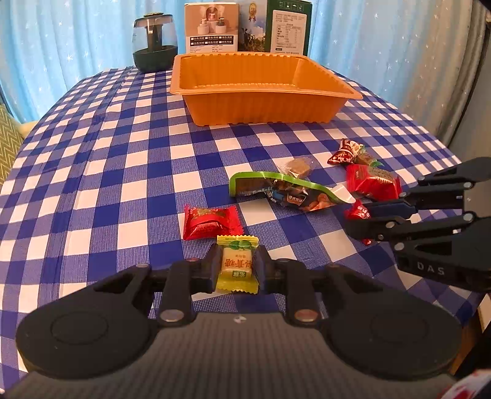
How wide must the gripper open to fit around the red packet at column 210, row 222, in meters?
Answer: It measures about 0.025 m.
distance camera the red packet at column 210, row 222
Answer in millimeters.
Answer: Roughly 175 mm.
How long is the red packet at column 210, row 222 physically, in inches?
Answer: About 1.8 in.
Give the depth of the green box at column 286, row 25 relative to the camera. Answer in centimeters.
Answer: Roughly 42.7 cm from the viewpoint.
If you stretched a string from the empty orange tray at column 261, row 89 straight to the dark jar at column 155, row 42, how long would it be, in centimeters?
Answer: Best guess: 44.4 cm.
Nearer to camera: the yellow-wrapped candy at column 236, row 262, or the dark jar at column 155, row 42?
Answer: That's the yellow-wrapped candy.
